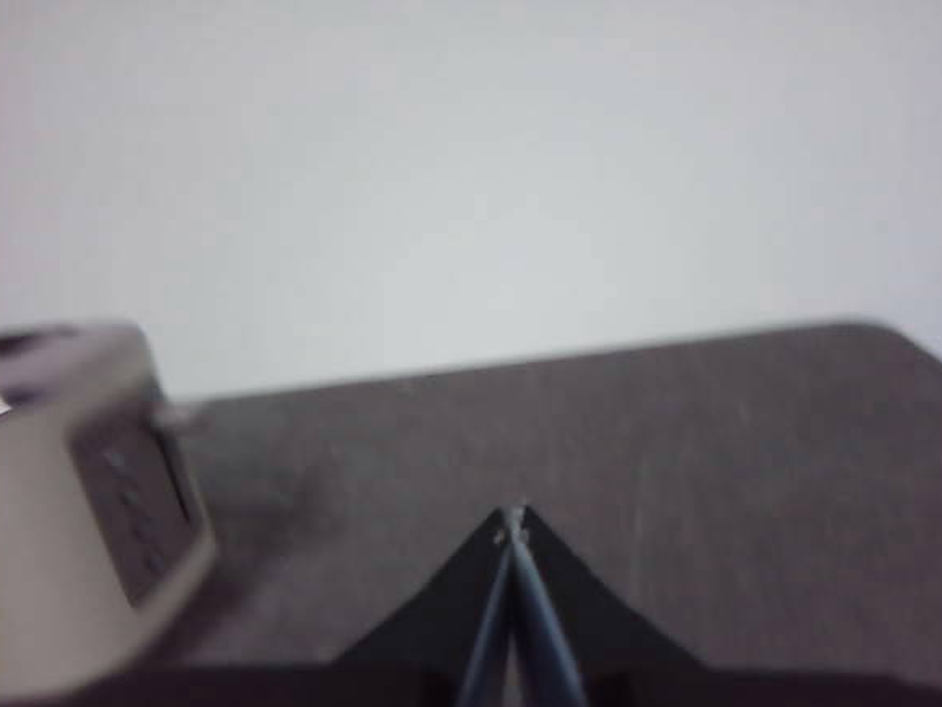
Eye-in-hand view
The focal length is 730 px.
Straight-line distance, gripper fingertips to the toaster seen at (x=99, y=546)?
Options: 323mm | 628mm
323mm
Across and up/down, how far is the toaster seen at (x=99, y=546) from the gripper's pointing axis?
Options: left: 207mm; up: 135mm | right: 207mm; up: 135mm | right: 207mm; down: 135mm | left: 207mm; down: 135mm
left: 207mm; down: 135mm
